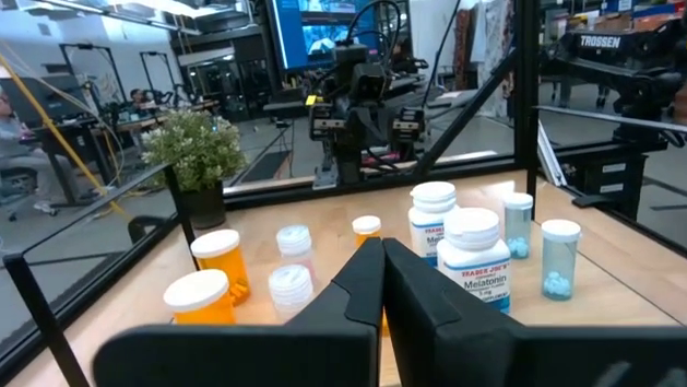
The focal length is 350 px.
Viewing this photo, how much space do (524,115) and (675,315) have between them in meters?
0.470

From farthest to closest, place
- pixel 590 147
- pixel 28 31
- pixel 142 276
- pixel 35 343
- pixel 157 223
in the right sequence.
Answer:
pixel 28 31 > pixel 590 147 > pixel 157 223 > pixel 142 276 > pixel 35 343

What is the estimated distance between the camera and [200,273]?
281 millimetres

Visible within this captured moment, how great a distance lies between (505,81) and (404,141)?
329 mm

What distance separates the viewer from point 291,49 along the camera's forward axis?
1.383 meters

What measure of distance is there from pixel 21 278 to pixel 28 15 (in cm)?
540.5

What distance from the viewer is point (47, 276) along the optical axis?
2.730m

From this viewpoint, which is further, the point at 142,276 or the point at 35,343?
the point at 142,276

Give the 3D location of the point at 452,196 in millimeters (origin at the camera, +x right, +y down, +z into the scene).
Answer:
(101, 3, 326)

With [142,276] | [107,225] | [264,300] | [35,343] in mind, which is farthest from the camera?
[107,225]

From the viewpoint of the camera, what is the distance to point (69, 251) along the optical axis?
10.260 ft

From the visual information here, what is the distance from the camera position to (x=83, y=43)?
4213 mm

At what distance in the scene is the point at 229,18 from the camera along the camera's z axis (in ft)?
14.467

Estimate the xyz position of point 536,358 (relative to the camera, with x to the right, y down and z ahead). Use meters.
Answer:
(0.019, 0.017, 0.035)

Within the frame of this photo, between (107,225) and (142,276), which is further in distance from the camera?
(107,225)

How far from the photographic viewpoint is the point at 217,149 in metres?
0.625

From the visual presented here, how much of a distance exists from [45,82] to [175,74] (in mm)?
1335

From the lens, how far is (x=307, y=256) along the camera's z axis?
34.4cm

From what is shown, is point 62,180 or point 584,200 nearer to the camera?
point 584,200

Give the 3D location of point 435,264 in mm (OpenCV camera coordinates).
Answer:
(89, 68, 341)

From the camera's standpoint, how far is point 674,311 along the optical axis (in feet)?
1.030

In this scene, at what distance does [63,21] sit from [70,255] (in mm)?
2872

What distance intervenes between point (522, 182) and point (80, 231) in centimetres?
422.2
